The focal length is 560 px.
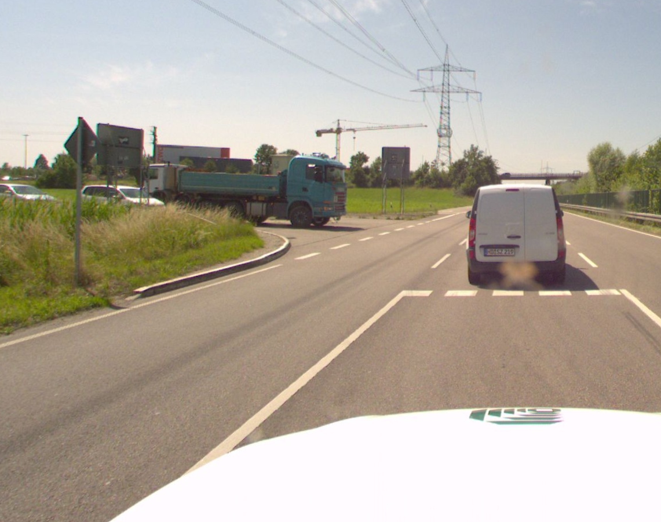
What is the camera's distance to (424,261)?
1353 centimetres

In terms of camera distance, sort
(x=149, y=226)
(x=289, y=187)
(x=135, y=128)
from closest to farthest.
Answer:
(x=149, y=226)
(x=135, y=128)
(x=289, y=187)

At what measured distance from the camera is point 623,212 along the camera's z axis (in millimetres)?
30138

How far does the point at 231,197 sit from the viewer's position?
97.7ft

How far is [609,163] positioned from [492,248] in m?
50.3

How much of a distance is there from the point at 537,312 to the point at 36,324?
6.27 m

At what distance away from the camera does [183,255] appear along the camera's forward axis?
13351mm

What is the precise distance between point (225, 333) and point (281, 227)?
21.0 metres

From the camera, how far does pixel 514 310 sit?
7.37 meters

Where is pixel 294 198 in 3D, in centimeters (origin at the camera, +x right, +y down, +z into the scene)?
(-147, -291, 2790)

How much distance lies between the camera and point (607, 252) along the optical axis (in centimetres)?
1383

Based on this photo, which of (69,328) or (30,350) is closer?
(30,350)

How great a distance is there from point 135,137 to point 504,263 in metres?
20.9

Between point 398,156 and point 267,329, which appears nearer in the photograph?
point 267,329

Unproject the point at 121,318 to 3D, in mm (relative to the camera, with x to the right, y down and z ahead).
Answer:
(-2520, 684, 8634)

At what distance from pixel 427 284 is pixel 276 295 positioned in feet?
8.11

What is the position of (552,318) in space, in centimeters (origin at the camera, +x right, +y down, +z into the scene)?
(274, 76, 670)

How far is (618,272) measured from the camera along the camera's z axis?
10.2 m

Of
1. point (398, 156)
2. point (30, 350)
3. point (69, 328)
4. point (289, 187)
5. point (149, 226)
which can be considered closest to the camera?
point (30, 350)

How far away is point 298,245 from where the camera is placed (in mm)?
19803

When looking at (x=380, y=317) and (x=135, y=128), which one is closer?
(x=380, y=317)

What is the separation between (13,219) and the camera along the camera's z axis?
13810 millimetres

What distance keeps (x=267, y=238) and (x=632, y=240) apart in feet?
42.6
